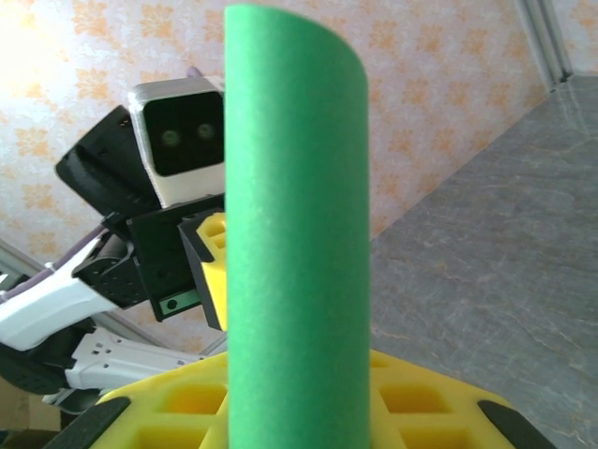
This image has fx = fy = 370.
The spot at (416, 235) appears at a camera distance of 66 cm.
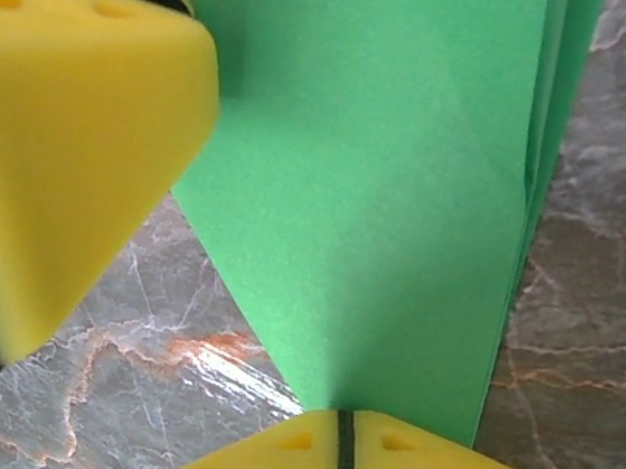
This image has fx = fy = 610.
The paper near (379, 156) appears at a camera distance of 7 cm.
